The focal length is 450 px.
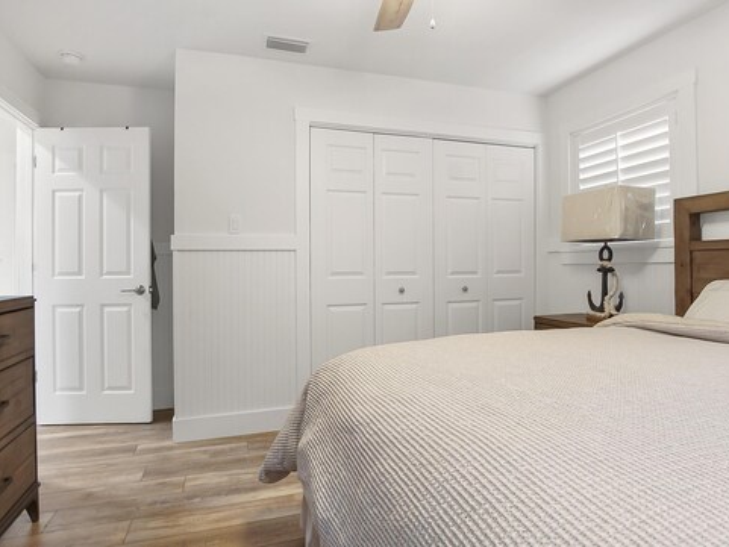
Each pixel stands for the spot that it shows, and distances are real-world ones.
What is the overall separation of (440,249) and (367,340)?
33.4 inches

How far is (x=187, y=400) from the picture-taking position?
2.76 m

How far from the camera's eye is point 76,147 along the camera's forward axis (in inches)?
121

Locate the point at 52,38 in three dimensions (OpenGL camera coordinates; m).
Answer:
(-1.77, 1.33, -2.64)

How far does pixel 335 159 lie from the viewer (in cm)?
306

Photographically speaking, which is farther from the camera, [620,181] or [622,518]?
[620,181]

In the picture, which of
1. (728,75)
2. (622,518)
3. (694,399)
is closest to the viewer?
(622,518)

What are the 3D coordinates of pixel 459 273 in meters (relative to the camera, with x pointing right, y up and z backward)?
(0.72, 0.00, -3.32)

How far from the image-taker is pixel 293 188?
9.67 feet

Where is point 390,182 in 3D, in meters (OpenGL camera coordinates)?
(0.19, 0.64, -3.16)

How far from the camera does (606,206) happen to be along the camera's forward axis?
7.90 ft

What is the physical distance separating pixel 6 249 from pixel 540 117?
4.06m

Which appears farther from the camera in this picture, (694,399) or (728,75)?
(728,75)

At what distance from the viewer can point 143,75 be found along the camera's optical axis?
10.3ft

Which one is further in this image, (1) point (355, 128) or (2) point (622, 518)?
(1) point (355, 128)

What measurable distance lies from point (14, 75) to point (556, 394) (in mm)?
3370

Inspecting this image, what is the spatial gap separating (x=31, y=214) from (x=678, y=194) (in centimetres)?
400

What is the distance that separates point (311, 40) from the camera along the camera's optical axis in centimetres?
263

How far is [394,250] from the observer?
3173mm

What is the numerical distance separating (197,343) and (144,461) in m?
0.69

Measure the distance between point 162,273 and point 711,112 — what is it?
11.7ft

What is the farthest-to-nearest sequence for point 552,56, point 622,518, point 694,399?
point 552,56 → point 694,399 → point 622,518

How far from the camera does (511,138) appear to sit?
3.38 metres
